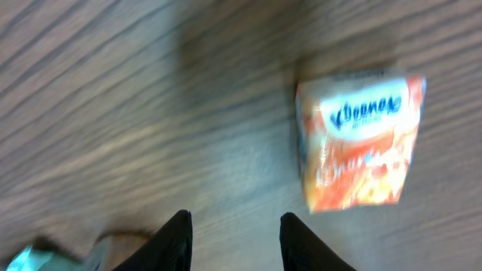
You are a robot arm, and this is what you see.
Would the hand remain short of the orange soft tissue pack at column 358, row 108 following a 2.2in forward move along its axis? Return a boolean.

False

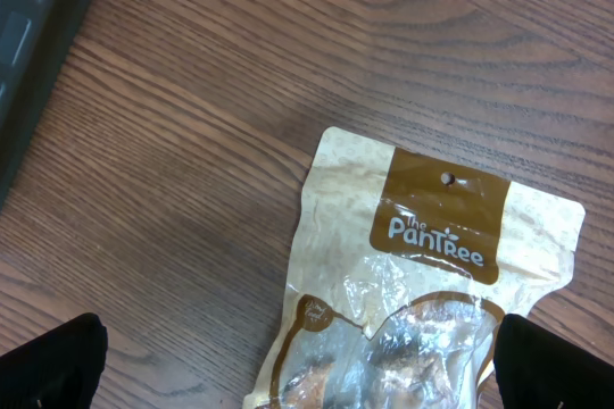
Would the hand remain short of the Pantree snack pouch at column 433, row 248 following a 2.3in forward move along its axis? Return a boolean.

True

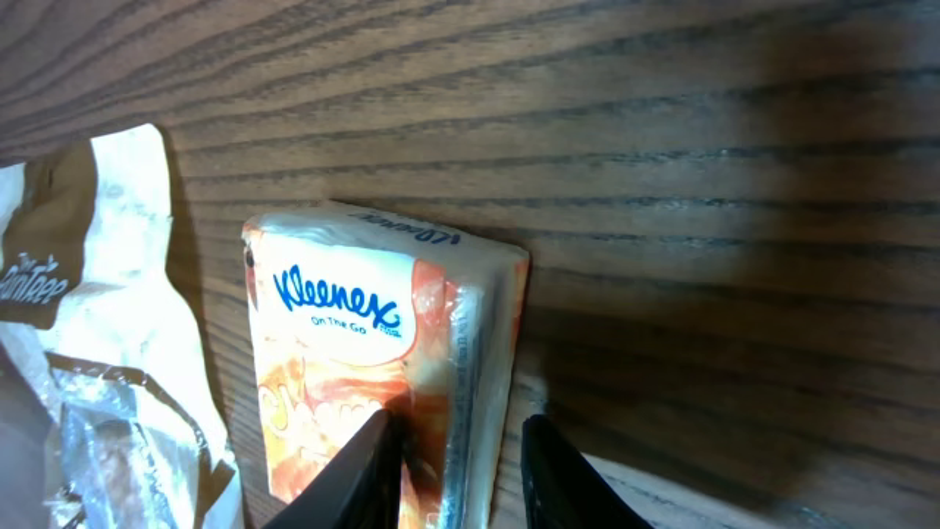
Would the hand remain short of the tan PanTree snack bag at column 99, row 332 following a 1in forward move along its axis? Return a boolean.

True

